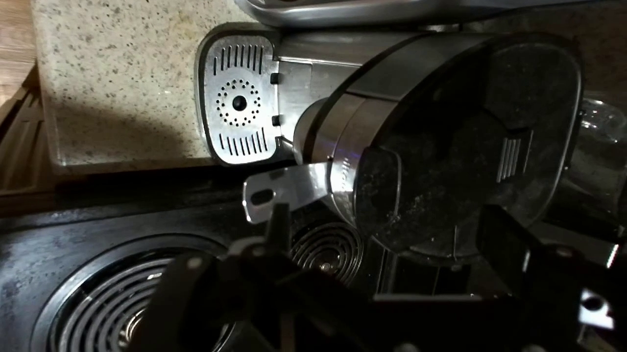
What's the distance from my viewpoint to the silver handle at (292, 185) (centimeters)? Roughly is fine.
approximately 19 centimeters
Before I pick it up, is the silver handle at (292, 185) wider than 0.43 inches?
yes
